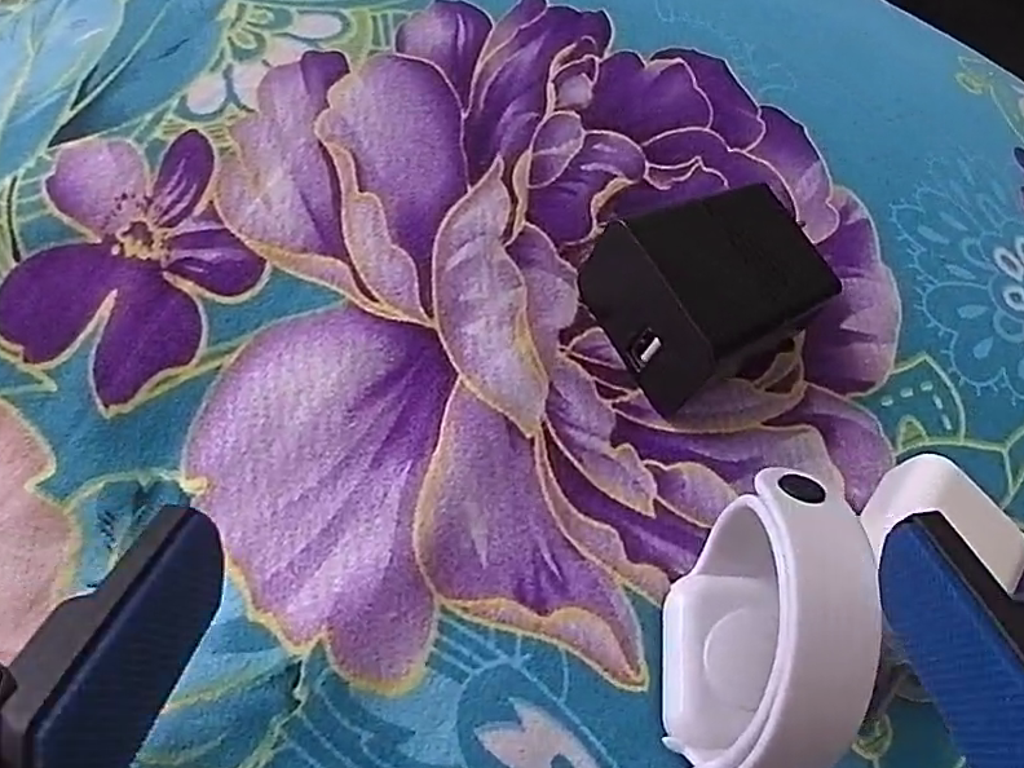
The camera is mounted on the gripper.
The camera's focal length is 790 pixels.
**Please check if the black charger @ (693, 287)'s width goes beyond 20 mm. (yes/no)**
yes

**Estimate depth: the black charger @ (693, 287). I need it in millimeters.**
It's about 170 mm away.

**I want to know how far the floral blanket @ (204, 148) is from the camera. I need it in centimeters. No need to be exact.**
19 cm from the camera.

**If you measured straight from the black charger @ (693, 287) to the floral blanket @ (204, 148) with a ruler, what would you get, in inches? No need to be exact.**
The distance is about 5 in.

